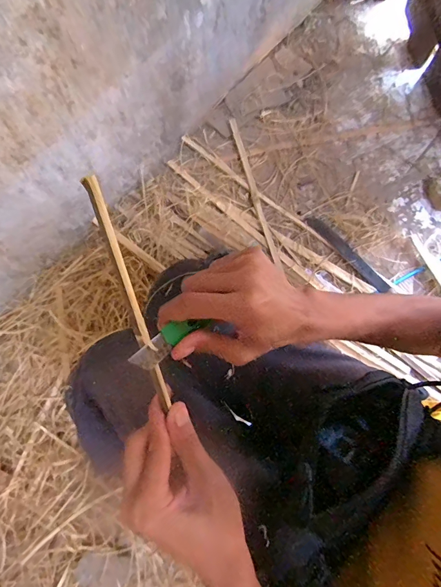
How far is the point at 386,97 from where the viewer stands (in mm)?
1160

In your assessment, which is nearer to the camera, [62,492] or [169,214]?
[62,492]

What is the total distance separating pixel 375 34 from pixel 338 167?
58.1 centimetres

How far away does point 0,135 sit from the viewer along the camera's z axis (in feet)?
2.199

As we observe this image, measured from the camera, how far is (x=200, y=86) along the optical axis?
3.401 ft

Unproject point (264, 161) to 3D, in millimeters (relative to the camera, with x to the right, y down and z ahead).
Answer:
(128, -387, 1086)

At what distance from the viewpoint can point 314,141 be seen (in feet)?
3.654

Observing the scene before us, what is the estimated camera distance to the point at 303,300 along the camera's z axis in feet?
1.199

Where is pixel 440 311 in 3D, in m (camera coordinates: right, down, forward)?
(0.262, 0.021, 0.442)

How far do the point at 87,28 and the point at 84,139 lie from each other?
0.686ft

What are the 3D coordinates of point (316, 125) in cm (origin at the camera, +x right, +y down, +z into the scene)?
(28.8, -50.5, 111.4)

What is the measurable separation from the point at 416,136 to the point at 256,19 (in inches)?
22.40

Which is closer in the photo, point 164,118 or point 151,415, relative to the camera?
point 151,415

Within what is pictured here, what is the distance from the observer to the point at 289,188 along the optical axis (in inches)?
42.53

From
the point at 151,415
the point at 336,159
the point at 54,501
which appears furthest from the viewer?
the point at 336,159

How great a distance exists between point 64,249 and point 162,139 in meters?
0.414

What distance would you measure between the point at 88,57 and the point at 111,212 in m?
0.398

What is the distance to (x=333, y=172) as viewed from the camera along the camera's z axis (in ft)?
3.540

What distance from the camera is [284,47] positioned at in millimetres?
1189

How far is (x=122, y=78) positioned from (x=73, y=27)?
16.7cm

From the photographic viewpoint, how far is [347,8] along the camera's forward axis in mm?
1269

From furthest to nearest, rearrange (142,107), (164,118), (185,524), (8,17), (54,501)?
(164,118) → (142,107) → (54,501) → (8,17) → (185,524)

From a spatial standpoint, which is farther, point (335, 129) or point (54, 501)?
point (335, 129)
